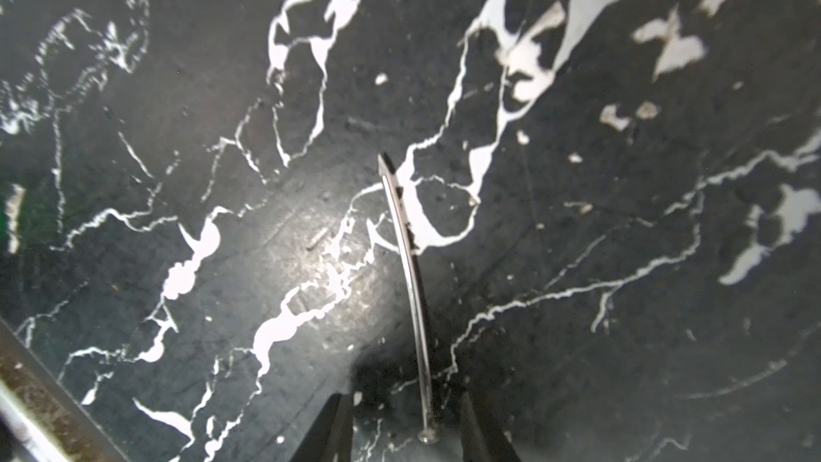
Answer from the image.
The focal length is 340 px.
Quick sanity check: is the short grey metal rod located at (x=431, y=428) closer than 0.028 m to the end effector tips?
yes
